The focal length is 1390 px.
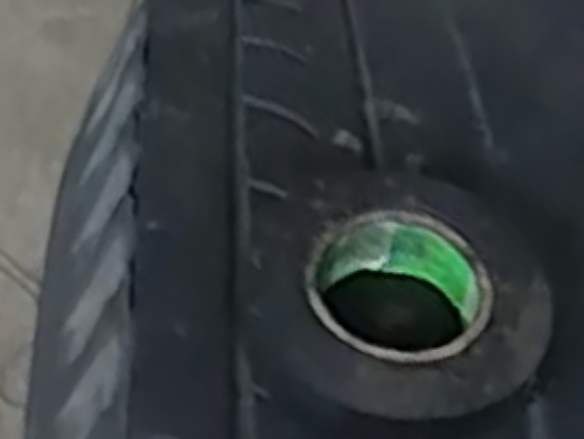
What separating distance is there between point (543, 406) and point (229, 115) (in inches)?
4.39

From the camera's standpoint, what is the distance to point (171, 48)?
1.262 feet

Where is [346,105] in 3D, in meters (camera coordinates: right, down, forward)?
(0.014, -0.029, 0.357)

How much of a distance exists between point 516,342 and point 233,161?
0.089 meters

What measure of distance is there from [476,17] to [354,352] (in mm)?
158

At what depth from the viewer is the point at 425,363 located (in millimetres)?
279

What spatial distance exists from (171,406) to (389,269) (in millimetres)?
59

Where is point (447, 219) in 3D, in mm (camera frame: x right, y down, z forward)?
(33, 0, 303)

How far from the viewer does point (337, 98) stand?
360 millimetres

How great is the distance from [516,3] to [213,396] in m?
0.180

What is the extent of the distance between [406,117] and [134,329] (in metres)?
0.095

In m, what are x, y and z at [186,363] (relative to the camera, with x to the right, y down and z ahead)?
(-0.023, 0.031, 0.297)

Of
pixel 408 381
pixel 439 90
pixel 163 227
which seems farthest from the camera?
pixel 439 90

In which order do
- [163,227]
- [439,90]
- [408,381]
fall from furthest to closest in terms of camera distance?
[439,90]
[163,227]
[408,381]

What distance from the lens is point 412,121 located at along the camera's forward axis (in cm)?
35.4

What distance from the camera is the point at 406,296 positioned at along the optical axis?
0.308 m

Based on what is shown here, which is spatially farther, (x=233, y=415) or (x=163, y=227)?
(x=163, y=227)

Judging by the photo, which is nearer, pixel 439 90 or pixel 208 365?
pixel 208 365

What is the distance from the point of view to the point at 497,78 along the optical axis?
374mm

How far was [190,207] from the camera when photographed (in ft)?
1.077

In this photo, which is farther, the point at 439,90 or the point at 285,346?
the point at 439,90

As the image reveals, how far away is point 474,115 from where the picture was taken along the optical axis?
1.173 ft

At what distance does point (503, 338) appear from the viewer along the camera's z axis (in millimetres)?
284
